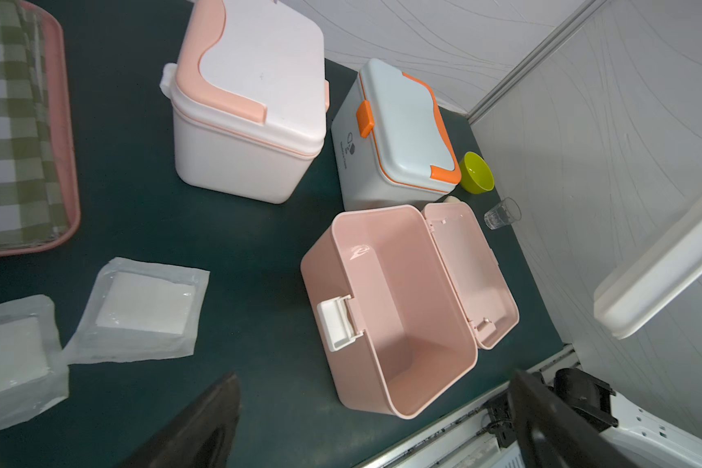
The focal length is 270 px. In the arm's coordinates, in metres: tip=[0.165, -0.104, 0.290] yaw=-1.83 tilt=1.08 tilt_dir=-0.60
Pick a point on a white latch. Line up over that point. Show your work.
White latch: at (333, 314)
Where the gripper would land: (240, 398)
Offset right in the image ~ 0.054 m
Offset up in the image ~ 0.068 m
Image right, in the arm's axes = (cos(yaw), sin(yaw)) = (cos(-1.83), sin(-1.83)) = (-0.256, -0.967)
Image up, in the arm's axes = (-sin(yaw), cos(yaw)) = (0.967, -0.256)
Move = offset right * image right + offset up * image up = 0.054 * (-0.256, -0.967) + 0.068 * (0.967, -0.256) = (0.052, -0.070) m
Target = tip + move = (0.165, -0.104) + (0.052, -0.070) = (0.217, -0.174) m
Length of the move = sqrt(0.052**2 + (-0.070)**2) = 0.087 m
Lined up to begin with (within 0.02 m)? 0.087 >= 0.02, so no
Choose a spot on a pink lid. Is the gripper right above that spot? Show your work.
Pink lid: at (469, 260)
Where the gripper would land: (240, 398)
Offset right in the image ~ 0.308 m
Offset up in the image ~ 0.195 m
Image right, in the arm's axes = (cos(yaw), sin(yaw)) = (cos(-1.83), sin(-1.83)) = (-0.256, -0.967)
Image up, in the arm's axes = (-sin(yaw), cos(yaw)) = (0.967, -0.256)
Move = offset right * image right + offset up * image up = 0.308 * (-0.256, -0.967) + 0.195 * (0.967, -0.256) = (0.110, -0.348) m
Target = tip + move = (0.165, -0.104) + (0.110, -0.348) = (0.275, -0.452) m
Length of the move = sqrt(0.110**2 + (-0.348)**2) = 0.365 m
Lined up (within 0.02 m)? 0.365 >= 0.02, so no
